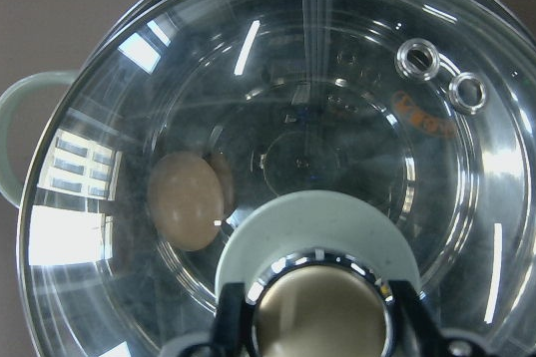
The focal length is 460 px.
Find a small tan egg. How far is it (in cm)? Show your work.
Position in the image: (184, 186)
Edges: (185, 152), (185, 249)
Size in pixels = 249 - 152 = 97 px
True size ≈ 5.6 cm
Depth = focal length × true size / size in pixels = 460 × 5.6 / 97 = 26.6 cm
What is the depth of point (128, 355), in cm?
21.9
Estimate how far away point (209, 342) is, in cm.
11.6
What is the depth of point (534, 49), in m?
0.19
